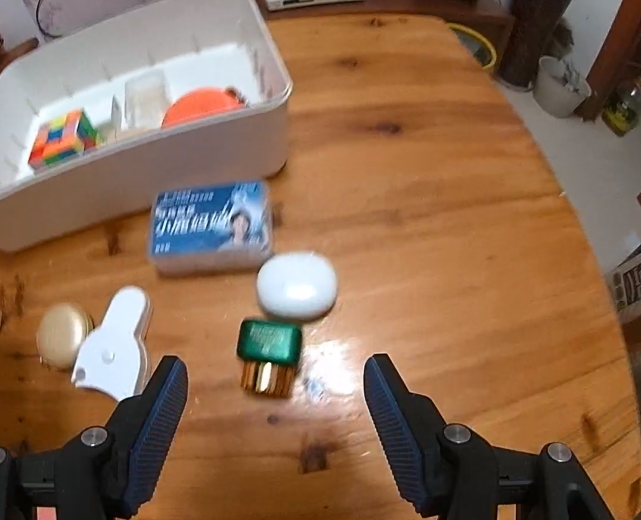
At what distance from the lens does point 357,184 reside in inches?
11.64

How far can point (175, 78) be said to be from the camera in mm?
356

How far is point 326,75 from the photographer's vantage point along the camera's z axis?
1.177 ft

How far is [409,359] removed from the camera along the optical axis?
23.7 cm

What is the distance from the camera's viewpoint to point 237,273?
0.260 meters

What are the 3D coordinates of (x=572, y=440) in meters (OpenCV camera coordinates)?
(0.199, 0.134, 0.209)

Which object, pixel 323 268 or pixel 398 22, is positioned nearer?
pixel 323 268

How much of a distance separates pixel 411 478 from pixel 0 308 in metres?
0.352

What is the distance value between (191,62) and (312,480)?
1.429ft

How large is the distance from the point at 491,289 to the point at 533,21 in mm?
1404

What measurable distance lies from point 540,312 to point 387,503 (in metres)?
0.181

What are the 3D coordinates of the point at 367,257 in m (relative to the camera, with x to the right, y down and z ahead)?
(0.034, -0.002, 0.268)

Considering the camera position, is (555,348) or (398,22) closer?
(555,348)

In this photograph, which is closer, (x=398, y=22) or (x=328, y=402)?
(x=328, y=402)

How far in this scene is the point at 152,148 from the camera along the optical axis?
0.217 metres

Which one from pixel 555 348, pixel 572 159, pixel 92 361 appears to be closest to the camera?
pixel 92 361

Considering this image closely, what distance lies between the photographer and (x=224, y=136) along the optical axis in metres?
0.231

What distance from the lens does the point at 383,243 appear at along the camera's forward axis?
0.273 meters

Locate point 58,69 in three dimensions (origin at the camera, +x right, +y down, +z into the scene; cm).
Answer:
(-30.6, -23.5, 31.4)

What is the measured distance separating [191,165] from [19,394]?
234 millimetres

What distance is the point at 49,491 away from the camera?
50 mm

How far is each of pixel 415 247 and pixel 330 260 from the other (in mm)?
66

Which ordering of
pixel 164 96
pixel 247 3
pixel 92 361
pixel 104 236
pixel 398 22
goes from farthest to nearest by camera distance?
pixel 398 22
pixel 164 96
pixel 247 3
pixel 104 236
pixel 92 361
